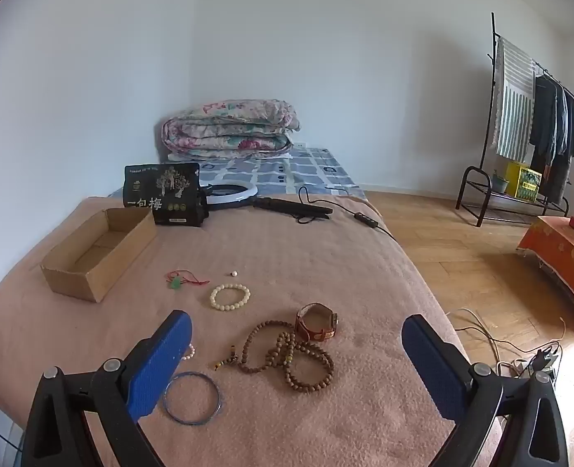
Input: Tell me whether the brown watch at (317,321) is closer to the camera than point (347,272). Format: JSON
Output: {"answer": true}
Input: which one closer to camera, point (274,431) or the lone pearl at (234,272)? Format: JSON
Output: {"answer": "point (274,431)"}
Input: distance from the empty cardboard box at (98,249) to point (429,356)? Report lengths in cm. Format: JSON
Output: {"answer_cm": 62.3}
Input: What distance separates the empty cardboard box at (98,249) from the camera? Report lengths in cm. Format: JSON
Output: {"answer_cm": 46.5}
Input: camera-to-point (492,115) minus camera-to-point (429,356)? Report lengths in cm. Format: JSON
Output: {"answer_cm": 114.9}
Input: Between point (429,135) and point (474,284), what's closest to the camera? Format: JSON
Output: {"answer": "point (474,284)"}
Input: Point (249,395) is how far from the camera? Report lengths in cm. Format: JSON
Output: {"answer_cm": 23.9}
